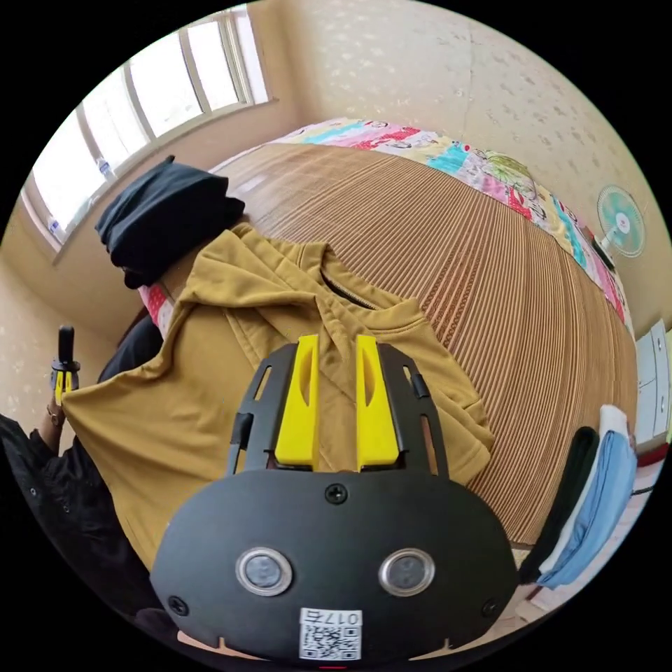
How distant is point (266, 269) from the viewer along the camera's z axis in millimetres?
291

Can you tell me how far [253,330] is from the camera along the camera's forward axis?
260mm

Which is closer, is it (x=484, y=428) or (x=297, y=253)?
(x=484, y=428)

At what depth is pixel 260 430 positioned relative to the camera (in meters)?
0.07

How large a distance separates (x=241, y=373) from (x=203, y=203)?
417 millimetres

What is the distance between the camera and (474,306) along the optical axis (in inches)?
11.06

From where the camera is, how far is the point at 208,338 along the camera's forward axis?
27.1 cm

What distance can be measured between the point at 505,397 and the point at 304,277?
14.25 inches

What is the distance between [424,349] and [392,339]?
0.152 ft

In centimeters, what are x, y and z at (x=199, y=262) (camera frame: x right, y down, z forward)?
(-24.0, -14.1, 28.1)

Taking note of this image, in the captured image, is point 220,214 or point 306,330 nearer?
point 306,330

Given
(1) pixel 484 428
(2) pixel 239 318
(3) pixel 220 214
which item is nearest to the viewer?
(1) pixel 484 428

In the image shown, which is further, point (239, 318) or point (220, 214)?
point (220, 214)

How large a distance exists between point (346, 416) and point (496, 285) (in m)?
0.37

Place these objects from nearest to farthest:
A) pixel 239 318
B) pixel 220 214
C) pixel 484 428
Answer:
pixel 484 428, pixel 239 318, pixel 220 214

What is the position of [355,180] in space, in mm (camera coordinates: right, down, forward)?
(62, -467, 450)

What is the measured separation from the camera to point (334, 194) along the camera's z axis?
1.390ft

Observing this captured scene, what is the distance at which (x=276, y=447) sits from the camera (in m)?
0.06

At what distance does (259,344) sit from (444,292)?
1.000ft

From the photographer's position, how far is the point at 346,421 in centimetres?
20.9

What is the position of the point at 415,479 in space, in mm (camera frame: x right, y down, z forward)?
(23, 40, 45)

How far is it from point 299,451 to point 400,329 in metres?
0.23

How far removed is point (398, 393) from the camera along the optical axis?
80 millimetres
